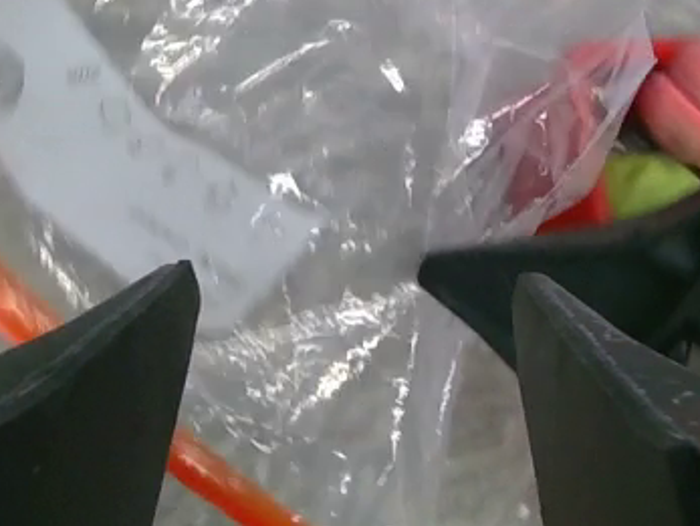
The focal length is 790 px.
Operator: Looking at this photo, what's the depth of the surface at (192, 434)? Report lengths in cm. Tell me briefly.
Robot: About 35.9 cm.
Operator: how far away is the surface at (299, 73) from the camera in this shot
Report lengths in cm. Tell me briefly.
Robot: The depth is 39.3 cm.
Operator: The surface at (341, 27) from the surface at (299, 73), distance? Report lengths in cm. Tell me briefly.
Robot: About 3.9 cm, straight-line.
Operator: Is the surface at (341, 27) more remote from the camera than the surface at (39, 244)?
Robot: yes
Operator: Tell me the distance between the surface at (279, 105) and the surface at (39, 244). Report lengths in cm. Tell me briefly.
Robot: About 13.1 cm apart.
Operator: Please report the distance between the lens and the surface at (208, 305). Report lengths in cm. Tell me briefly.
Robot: That's 36.4 cm.
